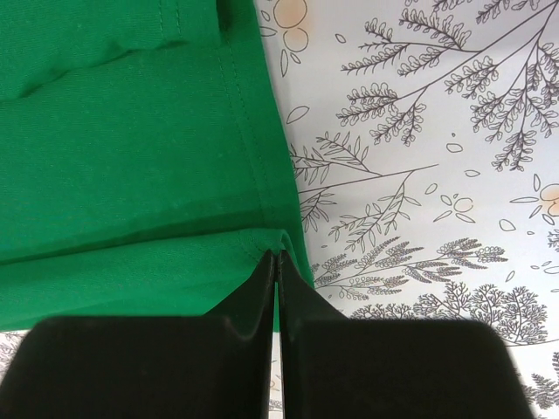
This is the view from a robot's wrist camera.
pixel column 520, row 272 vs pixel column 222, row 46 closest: pixel column 222, row 46
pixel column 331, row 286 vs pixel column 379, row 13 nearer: pixel column 379, row 13
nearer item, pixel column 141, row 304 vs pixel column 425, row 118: pixel column 425, row 118
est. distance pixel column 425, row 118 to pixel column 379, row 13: 0.045 meters
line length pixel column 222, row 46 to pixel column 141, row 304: 0.145 meters
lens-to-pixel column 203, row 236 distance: 0.173 meters
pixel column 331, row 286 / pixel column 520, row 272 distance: 0.096 meters
